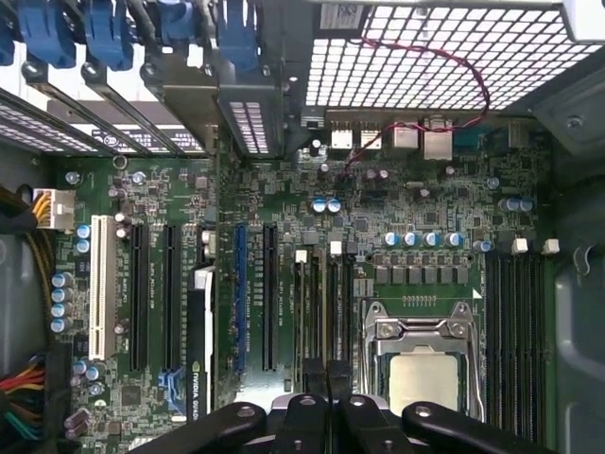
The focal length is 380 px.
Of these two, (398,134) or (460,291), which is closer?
(398,134)

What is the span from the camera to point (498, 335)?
0.781ft

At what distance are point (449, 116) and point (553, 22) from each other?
0.288ft

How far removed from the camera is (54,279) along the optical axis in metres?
0.224

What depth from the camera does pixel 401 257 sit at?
0.241m

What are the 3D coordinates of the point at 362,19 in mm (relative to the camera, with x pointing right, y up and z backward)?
(17, 59, -104)

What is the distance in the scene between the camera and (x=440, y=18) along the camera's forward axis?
12.3cm

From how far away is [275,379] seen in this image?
235mm

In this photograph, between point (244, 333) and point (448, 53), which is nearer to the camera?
point (448, 53)

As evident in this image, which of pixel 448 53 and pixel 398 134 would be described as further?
pixel 398 134

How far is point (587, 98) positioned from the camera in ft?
0.550

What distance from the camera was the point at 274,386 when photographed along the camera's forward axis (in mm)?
235

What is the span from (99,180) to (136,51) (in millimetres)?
132

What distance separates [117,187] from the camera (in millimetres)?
236

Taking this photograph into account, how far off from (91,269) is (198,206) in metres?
0.073

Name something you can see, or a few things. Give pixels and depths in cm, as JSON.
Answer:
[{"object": "silver processor", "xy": [423, 378], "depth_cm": 23.2}]

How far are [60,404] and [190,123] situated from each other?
184mm

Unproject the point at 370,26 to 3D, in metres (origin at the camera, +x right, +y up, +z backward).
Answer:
(0.024, 0.071, -0.128)
